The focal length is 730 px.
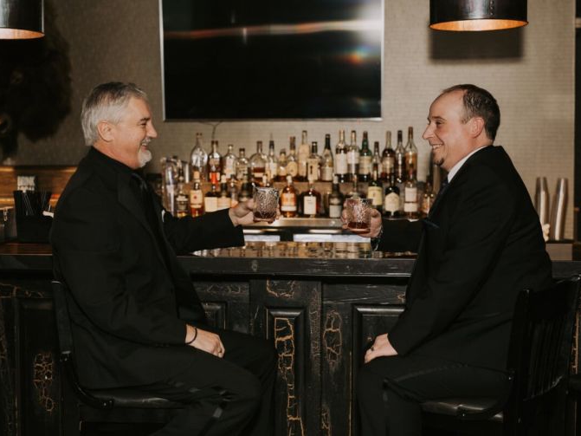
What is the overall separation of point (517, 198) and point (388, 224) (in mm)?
622

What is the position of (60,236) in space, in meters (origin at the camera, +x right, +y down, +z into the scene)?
(-0.65, 0.05, 2.05)

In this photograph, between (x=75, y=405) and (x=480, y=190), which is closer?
(x=480, y=190)

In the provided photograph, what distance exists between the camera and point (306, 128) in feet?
17.4

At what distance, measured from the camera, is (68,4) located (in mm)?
5406

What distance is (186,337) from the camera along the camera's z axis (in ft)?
6.78

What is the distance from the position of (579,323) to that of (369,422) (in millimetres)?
924

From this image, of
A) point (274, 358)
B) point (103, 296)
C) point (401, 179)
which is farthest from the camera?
point (401, 179)

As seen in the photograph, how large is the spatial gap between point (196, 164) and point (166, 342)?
3.24m

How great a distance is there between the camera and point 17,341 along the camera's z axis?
2664mm

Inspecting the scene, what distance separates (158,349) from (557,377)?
3.67ft

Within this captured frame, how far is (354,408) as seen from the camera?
2.57 meters

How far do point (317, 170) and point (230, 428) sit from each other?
301 cm

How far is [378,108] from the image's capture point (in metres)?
5.22

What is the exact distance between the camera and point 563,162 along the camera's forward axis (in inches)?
204

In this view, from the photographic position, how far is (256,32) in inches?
208

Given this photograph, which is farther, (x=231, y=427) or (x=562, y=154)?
(x=562, y=154)

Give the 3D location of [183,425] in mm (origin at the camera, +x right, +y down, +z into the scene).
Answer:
(-300, 578, 2039)

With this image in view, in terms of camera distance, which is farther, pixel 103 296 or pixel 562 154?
pixel 562 154

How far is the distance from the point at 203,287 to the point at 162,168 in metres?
2.70

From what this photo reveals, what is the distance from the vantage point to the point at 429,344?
209 cm

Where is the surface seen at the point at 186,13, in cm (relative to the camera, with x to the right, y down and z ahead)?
(-76, -149, 531)

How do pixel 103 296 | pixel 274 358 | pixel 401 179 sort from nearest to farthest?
pixel 103 296, pixel 274 358, pixel 401 179
